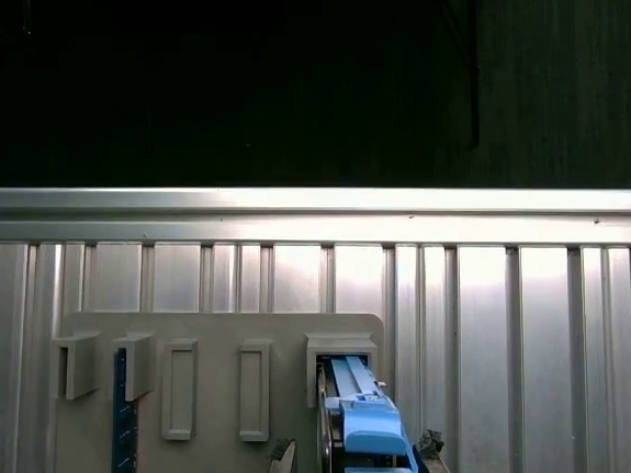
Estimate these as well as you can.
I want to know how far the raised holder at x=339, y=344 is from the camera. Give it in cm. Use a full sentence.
From where the picture was taken, the raised holder at x=339, y=344 is about 24.3cm away.
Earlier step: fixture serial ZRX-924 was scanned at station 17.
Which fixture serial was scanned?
The scanned fixture serial was ZRX-924.
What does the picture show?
A ribbed silvery panel stands behind a grey plate with several raised rectangular slots, with a light blue part at the right-hand slot and a dark background above.
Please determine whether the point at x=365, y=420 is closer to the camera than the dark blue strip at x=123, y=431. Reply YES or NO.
YES
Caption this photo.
A grey plate with raised slots, holding blue parts, in front of a ribbed metal panel.
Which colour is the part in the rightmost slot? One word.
Blue
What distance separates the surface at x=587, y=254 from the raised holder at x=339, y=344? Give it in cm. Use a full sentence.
The 3D distance between the surface at x=587, y=254 and the raised holder at x=339, y=344 comes to 17.4cm.
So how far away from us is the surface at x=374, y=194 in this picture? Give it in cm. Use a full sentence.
The distance from the camera to the surface at x=374, y=194 comes out to 28.2cm.
